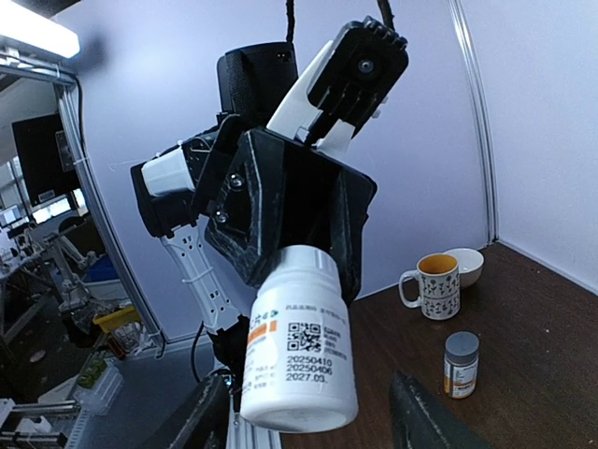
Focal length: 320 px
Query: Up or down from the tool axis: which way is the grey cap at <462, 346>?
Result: Shift down.
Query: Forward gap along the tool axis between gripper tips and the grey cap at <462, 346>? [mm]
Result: About 228 millimetres, forward only.
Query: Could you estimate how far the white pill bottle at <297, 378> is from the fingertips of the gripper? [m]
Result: approx 0.026 metres
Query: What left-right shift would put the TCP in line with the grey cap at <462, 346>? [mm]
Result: Close to 226 millimetres right.
